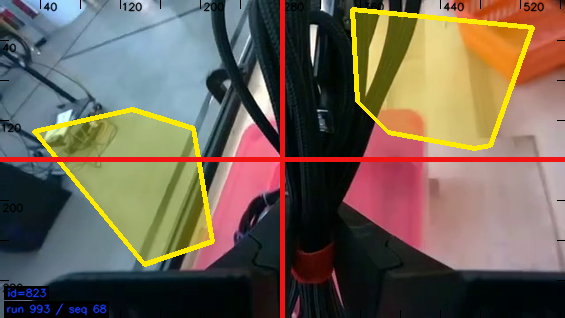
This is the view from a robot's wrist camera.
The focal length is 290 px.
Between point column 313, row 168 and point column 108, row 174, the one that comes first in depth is point column 313, row 168.
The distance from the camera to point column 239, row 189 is 372 mm.
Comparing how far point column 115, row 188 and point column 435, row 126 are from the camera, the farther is point column 115, row 188.
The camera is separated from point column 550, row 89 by 295 mm.
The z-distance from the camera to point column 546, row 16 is 349 mm.
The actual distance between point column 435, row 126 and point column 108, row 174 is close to 2320 mm.
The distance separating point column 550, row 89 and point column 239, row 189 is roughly 362 mm.
